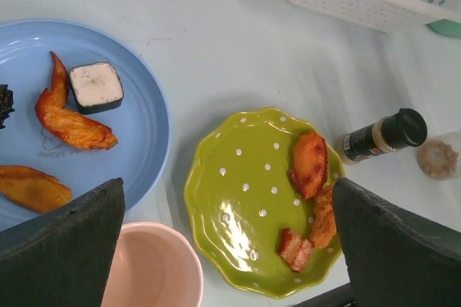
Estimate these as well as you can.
Question: Suppose a toy car drives from the pink cup straight to the photo's left side. Does it have to cross the middle of the photo?
Answer: no

Question: After rotating the frame by 180°, which direction from the pink cup, right or left, would you look to find the black-capped spice bottle @ 396,133?
Answer: left

Question: If you index the photo as a matrix with rows counted from the top, does the pink cup sit in a later row than the black-capped spice bottle @ 396,133?
Answer: yes

Question: The black-capped spice bottle @ 396,133 would end up on which side, left or right, if the picture were turned through 180°?
Answer: left

Question: Would cropping away the right half of the photo leave the blue plate @ 2,57 in it?
Answer: yes

